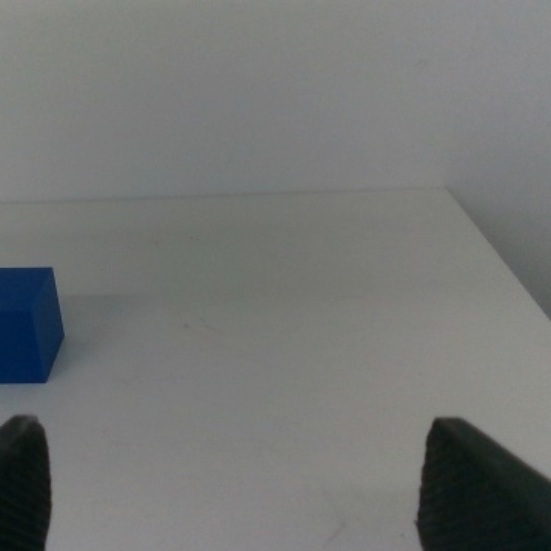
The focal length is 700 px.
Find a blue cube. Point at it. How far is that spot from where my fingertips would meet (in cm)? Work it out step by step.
Where the fingertips would meet: at (239, 461), depth ≈ 11.9 cm
Blue cube: at (3, 325), depth ≈ 39.1 cm
Forward = object depth − fingertip depth = 39.1 − 11.9 = 27.2 cm
Right of the fingertips ≈ -11.7 cm
Down from the fingertips ≈ -0.4 cm
Distance = √(forward² + right² + down²) = √(27.2² + (-11.7)² + (-0.4)²) = 29.6 cm
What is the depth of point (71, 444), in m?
0.367
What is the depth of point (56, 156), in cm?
63.6
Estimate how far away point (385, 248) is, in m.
0.545
